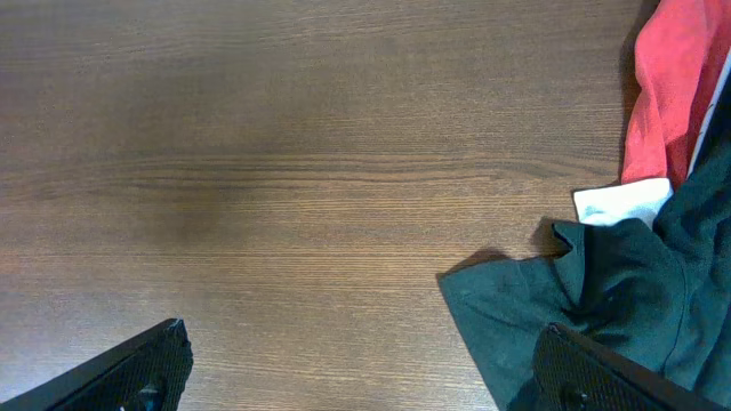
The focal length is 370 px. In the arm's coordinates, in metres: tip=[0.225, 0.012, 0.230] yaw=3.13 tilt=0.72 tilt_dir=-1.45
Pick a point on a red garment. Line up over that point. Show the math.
Red garment: at (683, 39)
Where the gripper would land: (396, 320)
Gap right in the picture ≈ 0.279 m
Gap up in the picture ≈ 0.258 m
Picture right, in the arm's axes = (cos(yaw), sin(yaw)) = (cos(3.13), sin(3.13)) = (-1.000, 0.012)
Picture up, in the arm's axes = (-sin(yaw), cos(yaw)) = (-0.012, -1.000)
Move = gap right × picture right + gap up × picture up = 0.279 × (-1.000, 0.012) + 0.258 × (-0.012, -1.000) = (-0.282, -0.255) m
New position = tip + move = (0.225, 0.012) + (-0.282, -0.255) = (-0.057, -0.243) m
Distance to move = √((-0.282)² + (-0.255)²) = 0.380 m
Lined up before the move (within 0.02 m)? 0.380 ≥ 0.02, so no
